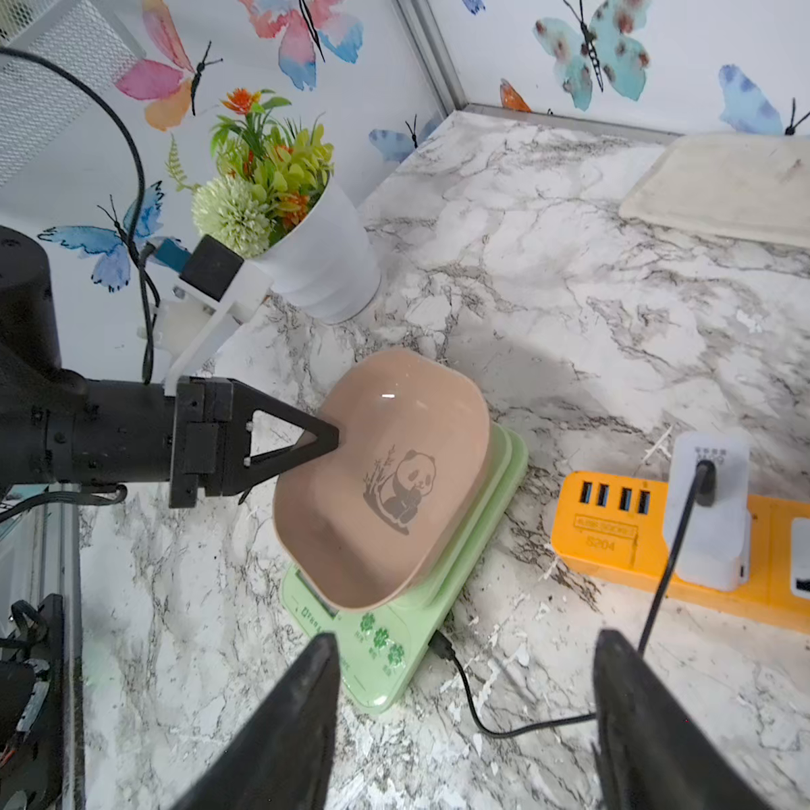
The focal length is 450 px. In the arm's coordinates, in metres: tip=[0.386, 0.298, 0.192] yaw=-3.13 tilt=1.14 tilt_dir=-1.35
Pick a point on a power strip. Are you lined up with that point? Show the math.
Power strip: pixel (593, 541)
Spot straight below the gripper: (602, 719)
Gap right in the image ≈ 0.017 m
Gap up in the image ≈ 0.066 m
Image right, in the arm's axes = (cos(yaw), sin(yaw)) = (cos(-3.13), sin(-3.13)) = (-1.000, -0.012)
Image up, in the arm's axes = (-sin(yaw), cos(yaw)) = (0.012, -1.000)
Move = gap right * image right + gap up * image up = 0.017 * (-1.000, -0.012) + 0.066 * (0.012, -1.000) = (-0.016, -0.066) m
New position = tip + move = (0.386, 0.298) + (-0.016, -0.066) = (0.370, 0.232) m
Distance to move = sqrt((-0.016)^2 + (-0.066)^2) = 0.068 m
Lined up (within 0.02 m)? 0.068 >= 0.02, so no
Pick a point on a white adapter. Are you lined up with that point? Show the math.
White adapter: pixel (706, 520)
Spot straight below the gripper: (602, 719)
Gap right in the image ≈ 0.065 m
Gap up in the image ≈ 0.057 m
Image right, in the arm's axes = (cos(yaw), sin(yaw)) = (cos(-3.13), sin(-3.13)) = (-1.000, -0.012)
Image up, in the arm's axes = (-sin(yaw), cos(yaw)) = (0.012, -1.000)
Move = gap right * image right + gap up * image up = 0.065 * (-1.000, -0.012) + 0.057 * (0.012, -1.000) = (-0.064, -0.058) m
New position = tip + move = (0.386, 0.298) + (-0.064, -0.058) = (0.322, 0.240) m
Distance to move = sqrt((-0.064)^2 + (-0.058)^2) = 0.086 m
Lined up (within 0.02 m)? 0.086 >= 0.02, so no
